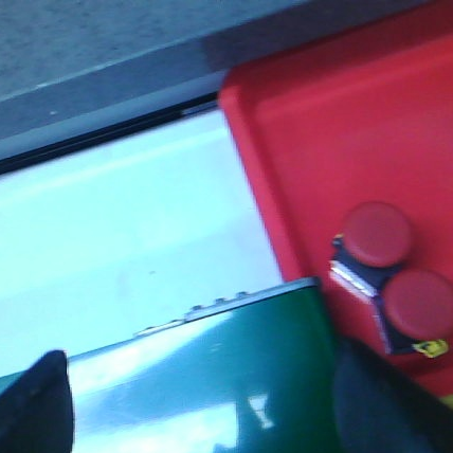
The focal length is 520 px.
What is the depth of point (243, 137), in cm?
37.2
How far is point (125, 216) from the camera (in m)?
0.403
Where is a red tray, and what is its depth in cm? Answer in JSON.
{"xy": [409, 110], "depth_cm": 38.7}
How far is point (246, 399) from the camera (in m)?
0.280
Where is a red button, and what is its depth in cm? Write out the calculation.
Location: (376, 230)
Endpoints: (343, 234), (412, 234)
Span in pixels = 412 - 343 = 69 px
Real span ≈ 3.6 cm
Depth = focal length × real span / span in pixels = 520 × 3.6 / 69 = 27.1 cm
